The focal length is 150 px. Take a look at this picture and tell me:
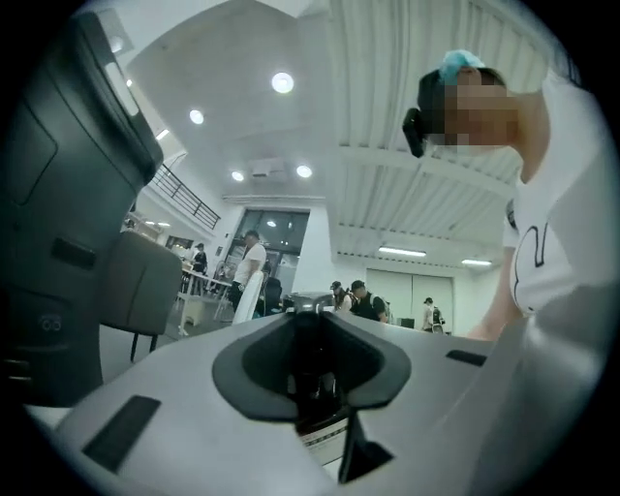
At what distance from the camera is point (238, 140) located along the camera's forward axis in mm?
3837

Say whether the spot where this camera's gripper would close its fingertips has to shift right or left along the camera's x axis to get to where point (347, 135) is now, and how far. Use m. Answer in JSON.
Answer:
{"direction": "right", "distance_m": 0.449}

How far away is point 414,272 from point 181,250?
28.223 feet

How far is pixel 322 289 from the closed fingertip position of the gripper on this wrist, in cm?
464.8

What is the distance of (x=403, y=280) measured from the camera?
4.47 meters

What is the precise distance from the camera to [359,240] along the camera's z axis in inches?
145.48

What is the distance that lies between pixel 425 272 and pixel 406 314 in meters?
1.61

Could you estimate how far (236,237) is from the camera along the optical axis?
5760mm

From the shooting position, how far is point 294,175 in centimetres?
493.0

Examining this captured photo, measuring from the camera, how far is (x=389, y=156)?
1419mm

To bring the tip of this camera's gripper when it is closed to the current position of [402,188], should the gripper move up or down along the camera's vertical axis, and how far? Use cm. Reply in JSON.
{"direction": "up", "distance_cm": 90.0}

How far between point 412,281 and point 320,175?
15.965ft

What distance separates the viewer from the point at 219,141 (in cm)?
383.9

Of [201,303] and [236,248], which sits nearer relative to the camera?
[201,303]

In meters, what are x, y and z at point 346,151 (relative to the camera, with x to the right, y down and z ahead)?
(0.469, -1.125, 1.578)

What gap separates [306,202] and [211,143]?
4104 millimetres

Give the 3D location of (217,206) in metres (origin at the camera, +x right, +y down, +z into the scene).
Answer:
(-3.959, -1.621, 5.717)

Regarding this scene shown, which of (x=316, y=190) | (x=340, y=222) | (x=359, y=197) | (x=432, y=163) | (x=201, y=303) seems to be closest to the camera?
(x=432, y=163)

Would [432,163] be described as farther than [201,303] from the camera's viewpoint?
No

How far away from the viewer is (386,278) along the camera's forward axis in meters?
4.57

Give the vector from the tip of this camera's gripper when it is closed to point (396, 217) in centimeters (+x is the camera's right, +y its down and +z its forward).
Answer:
(173.3, -56.9, 247.2)

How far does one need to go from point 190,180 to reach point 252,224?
296.9 cm

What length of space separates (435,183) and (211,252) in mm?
6960

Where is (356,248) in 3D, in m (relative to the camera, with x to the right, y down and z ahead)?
(1.437, 0.142, 4.227)

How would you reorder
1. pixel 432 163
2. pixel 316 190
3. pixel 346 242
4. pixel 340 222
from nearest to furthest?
1. pixel 432 163
2. pixel 340 222
3. pixel 346 242
4. pixel 316 190

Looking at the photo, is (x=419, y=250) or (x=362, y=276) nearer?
(x=419, y=250)

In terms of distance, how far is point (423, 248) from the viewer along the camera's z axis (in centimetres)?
328.1
